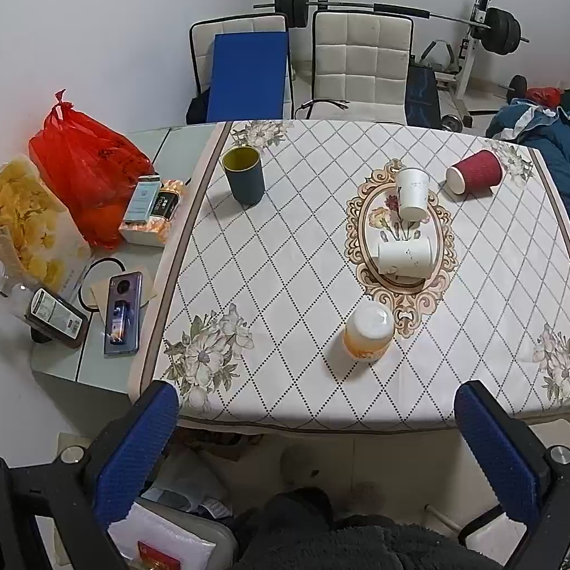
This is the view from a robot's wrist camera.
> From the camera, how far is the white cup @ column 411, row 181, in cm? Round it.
61 cm
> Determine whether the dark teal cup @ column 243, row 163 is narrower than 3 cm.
No
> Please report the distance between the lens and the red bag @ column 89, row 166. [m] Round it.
0.53 m
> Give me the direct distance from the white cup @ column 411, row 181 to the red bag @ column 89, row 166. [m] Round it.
0.63 m
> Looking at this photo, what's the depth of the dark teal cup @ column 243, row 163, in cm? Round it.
61 cm
